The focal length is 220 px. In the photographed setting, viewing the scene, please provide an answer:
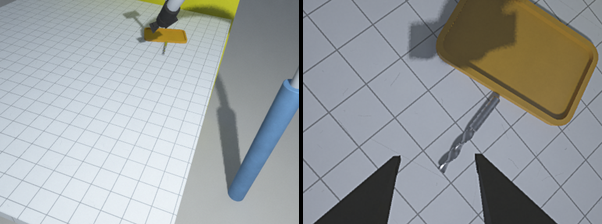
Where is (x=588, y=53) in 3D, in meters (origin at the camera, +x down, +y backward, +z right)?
(-0.079, -0.293, 0.185)

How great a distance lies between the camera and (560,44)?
0.945 ft

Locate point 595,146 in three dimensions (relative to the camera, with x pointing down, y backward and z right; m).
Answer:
(0.045, -0.291, 0.190)

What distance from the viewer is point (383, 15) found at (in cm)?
25.3

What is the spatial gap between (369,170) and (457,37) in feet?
0.609

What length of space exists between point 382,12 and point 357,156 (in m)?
0.168

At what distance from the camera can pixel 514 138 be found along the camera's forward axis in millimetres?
272

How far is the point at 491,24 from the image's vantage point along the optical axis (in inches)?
10.73

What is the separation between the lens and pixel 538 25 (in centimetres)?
28.4

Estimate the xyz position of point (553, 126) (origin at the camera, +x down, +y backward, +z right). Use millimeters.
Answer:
(19, -282, 130)

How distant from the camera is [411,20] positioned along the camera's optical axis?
0.847 feet

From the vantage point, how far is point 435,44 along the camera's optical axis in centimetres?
26.2

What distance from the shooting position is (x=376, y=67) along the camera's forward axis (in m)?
0.248

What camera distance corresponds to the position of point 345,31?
0.802 feet
